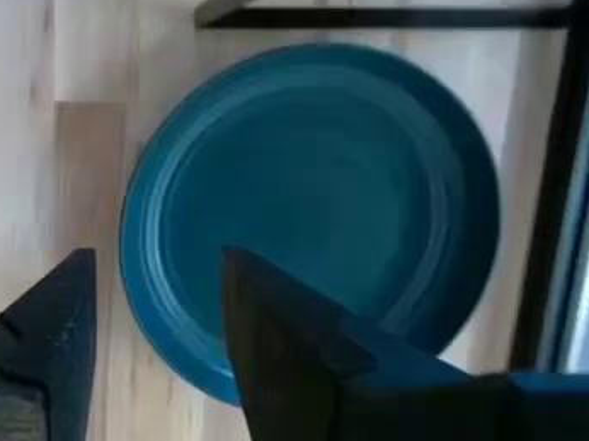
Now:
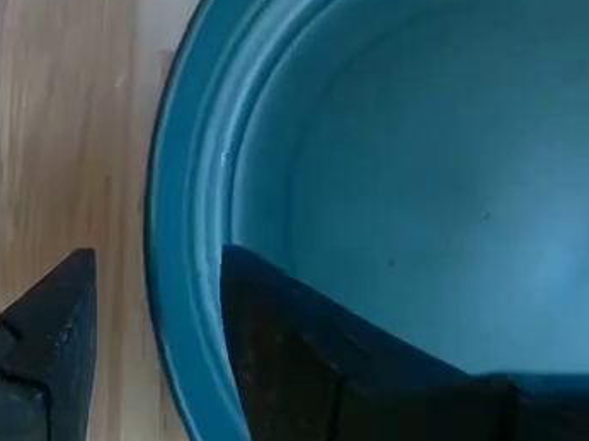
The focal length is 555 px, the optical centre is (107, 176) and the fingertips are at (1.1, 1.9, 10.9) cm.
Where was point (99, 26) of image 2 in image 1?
[105, 135]
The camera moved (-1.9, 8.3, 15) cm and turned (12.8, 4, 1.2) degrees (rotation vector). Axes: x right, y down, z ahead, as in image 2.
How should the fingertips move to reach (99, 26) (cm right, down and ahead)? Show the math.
Same point in image 1: (105, 135)
Lens distortion: small
Corrected for the turn = (105, 135) rotated by (-12.8, -4, -1.2) degrees = (66, 260)
Parallax in y = 260 − 26 = 234 px
Pixels from centre = 260 − 176 = 84 px
Depth = (focal length × move down − pixels from centre × move ahead) / parallax = (555 × 8.3 − 84 × 15) / 234 = (4606.5 − 1260) / 234 = 3346.5 / 234 = 14.3 cm
Right of the camera = (x − centre x) × depth / focal length = (99 − 107) × 14.3 / 555 = -0.2 cm
Down from the camera = (y − centre y) × depth / focal length = (26 − 176) × 14.3 / 555 = -3.9 cm
Offset = (right, down, depth) − fingertips = (-0.2, -3.9, 14.3) − (1.1, 1.9, 10.9) = (-1.3, -5.8, 3.4) cm
Between the fingers? no
